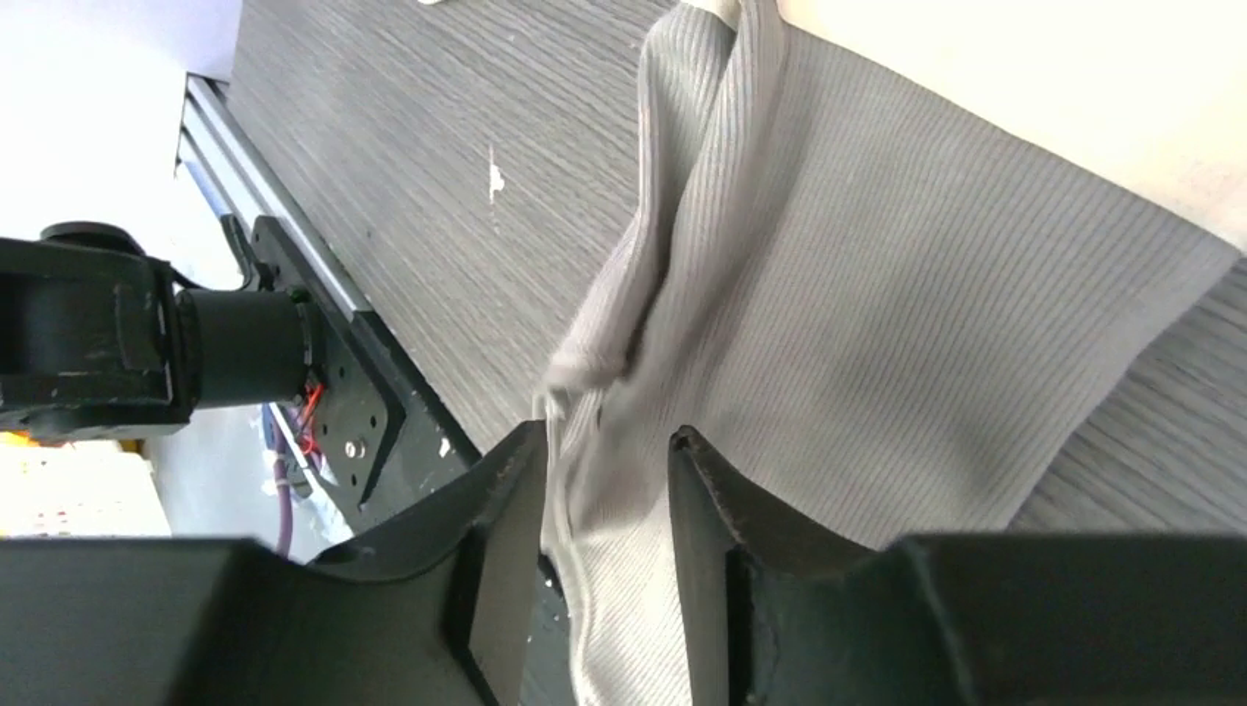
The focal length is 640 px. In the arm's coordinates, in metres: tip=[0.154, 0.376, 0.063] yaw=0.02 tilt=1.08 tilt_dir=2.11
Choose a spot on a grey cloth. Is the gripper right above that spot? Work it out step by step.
Grey cloth: at (885, 293)
Where the gripper would land: (719, 423)
Offset right in the image ≈ 0.049 m
Offset up in the image ≈ 0.034 m
Image right, in the arm's axes = (cos(yaw), sin(yaw)) = (cos(0.02), sin(0.02)) = (1.000, 0.020)
Image up, in the arm's axes = (-sin(yaw), cos(yaw)) = (-0.020, 1.000)
Move = offset right × image right + offset up × image up = 0.049 × (1.000, 0.020) + 0.034 × (-0.020, 1.000) = (0.048, 0.035) m
Target = tip + move = (0.154, 0.376) + (0.048, 0.035) = (0.202, 0.411) m
Length of the move = √(0.048² + 0.035²) = 0.059 m
Lined up (within 0.02 m)? 0.059 ≥ 0.02, so no
